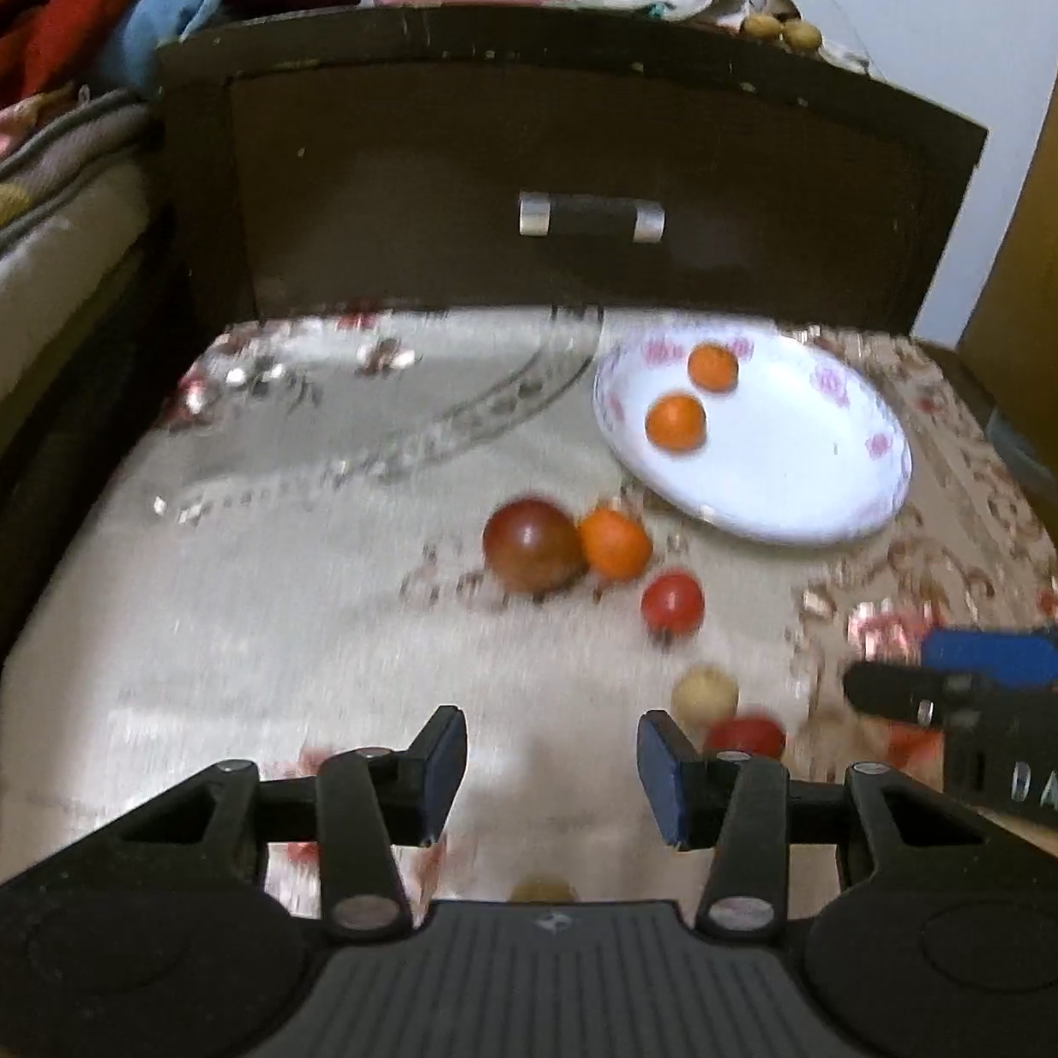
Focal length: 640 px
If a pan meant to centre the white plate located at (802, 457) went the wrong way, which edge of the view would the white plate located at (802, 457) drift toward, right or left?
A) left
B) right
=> B) right
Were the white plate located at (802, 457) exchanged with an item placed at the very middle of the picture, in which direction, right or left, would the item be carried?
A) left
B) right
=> B) right
